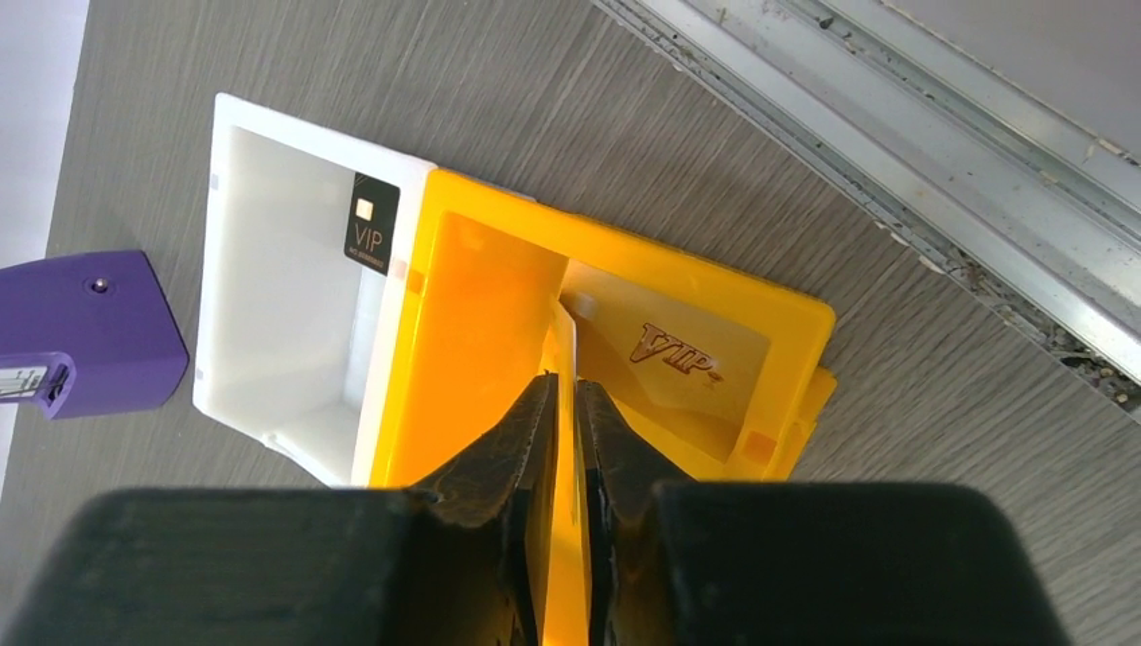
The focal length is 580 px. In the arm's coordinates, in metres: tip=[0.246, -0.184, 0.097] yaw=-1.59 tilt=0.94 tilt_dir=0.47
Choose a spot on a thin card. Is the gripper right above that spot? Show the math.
Thin card: at (374, 202)
Where the gripper would land: (667, 358)
Error right in the image: about -0.148 m
Error up in the image: about 0.063 m
Image right, in the arm's axes = (cos(yaw), sin(yaw)) = (cos(-1.59), sin(-1.59)) = (-0.019, -1.000)
Image up, in the arm's axes = (-sin(yaw), cos(yaw)) = (1.000, -0.019)
Move = error right * image right + error up * image up = -0.148 * (-0.019, -1.000) + 0.063 * (1.000, -0.019) = (0.066, 0.147) m
New position = tip + move = (0.246, -0.184) + (0.066, 0.147) = (0.312, -0.037) m
Distance to move = sqrt(0.066^2 + 0.147^2) = 0.161 m
Lined up (within 0.02 m)? 0.161 >= 0.02, so no
